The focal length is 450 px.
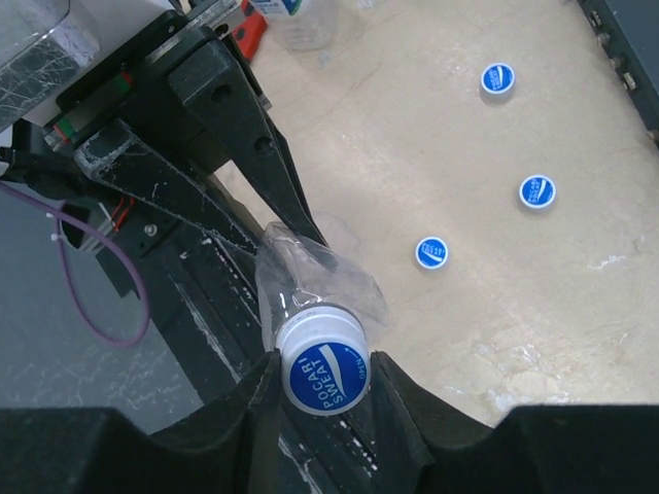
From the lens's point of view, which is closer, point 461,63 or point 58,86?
point 58,86

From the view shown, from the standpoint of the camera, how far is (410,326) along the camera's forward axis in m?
0.41

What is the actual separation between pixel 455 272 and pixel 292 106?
0.24 metres

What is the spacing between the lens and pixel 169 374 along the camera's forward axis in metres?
0.48

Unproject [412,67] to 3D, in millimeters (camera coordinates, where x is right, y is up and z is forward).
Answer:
(82, 178, 442)

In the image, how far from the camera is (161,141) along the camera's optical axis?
0.575 ft

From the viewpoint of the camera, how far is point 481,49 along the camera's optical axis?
1.385 feet

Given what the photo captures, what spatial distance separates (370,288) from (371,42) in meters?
0.35

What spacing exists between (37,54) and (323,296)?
0.11 m

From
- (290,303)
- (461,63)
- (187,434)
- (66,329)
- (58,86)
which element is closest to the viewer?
(187,434)

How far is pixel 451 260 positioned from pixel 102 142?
0.33m

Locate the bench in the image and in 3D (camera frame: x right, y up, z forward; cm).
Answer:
(560, 310), at (19.7, -5.4, 37.6)

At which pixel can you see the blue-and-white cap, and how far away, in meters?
(324, 380), 0.137 meters

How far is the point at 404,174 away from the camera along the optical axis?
0.43m

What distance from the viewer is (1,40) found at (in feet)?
0.30

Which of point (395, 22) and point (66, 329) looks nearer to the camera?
point (395, 22)

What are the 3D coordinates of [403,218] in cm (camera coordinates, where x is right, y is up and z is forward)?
(7.0, 2.7, 42.8)

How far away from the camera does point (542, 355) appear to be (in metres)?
0.38

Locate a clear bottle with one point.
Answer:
(317,272)

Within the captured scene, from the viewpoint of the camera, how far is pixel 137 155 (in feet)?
0.50
